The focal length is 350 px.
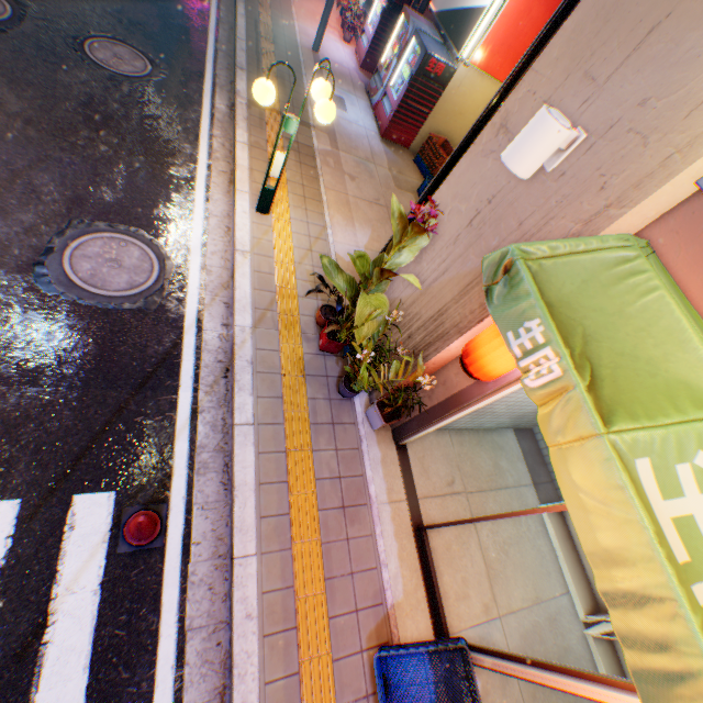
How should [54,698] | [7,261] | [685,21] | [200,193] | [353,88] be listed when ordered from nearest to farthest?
1. [685,21]
2. [54,698]
3. [7,261]
4. [200,193]
5. [353,88]

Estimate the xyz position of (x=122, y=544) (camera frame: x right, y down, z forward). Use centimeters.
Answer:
(-218, 183, 334)

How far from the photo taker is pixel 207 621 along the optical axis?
336cm

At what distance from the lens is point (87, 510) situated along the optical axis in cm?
337

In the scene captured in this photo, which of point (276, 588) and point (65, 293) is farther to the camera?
point (65, 293)

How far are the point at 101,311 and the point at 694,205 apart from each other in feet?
18.6

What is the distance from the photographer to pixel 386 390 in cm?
478

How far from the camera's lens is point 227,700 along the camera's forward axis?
3154mm

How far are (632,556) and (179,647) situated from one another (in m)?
3.71

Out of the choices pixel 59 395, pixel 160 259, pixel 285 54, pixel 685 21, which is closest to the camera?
pixel 685 21

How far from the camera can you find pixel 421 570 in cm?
429

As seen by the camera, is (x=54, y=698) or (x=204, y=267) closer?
(x=54, y=698)

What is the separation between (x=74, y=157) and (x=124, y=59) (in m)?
3.09

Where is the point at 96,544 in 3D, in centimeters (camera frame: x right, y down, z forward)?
(-238, 180, 328)

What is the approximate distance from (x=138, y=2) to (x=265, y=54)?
2.76 m

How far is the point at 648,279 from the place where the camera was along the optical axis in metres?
2.22

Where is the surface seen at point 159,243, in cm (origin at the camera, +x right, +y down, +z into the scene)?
(-279, -157, 511)

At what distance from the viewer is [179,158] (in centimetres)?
609

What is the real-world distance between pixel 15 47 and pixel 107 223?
3779mm

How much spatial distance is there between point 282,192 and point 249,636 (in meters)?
6.49

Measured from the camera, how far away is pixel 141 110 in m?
6.23

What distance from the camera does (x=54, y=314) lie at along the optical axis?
4047mm

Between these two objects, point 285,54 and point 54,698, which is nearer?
point 54,698
